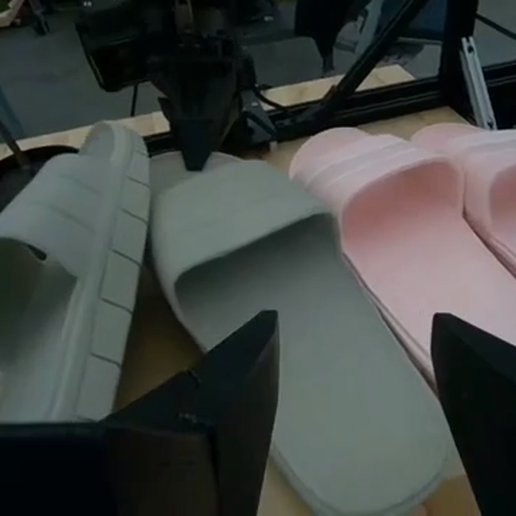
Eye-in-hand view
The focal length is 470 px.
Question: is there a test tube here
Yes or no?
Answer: no

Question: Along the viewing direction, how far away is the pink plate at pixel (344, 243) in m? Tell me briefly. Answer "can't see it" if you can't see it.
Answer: can't see it

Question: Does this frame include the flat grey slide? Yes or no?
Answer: yes

